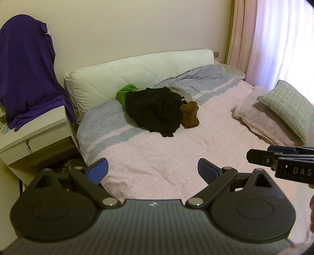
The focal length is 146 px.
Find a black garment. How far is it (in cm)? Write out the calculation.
Position in the image: (155, 112)
Endpoints: (125, 99), (182, 117)
Span in pixels = √((182 - 125)² + (117 - 99)²) = 60 px
True span ≈ 36.6 cm
Depth = focal length × true span / span in pixels = 146 × 36.6 / 60 = 89.1 cm
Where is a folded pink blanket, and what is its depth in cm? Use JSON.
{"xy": [261, 116], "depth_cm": 74.9}
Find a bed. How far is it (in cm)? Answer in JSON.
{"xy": [157, 157], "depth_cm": 68.3}
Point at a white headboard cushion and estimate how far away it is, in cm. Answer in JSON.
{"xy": [137, 76], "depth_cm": 101.2}
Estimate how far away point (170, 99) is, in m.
0.85
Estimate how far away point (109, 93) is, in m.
0.95
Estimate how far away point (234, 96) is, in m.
1.11
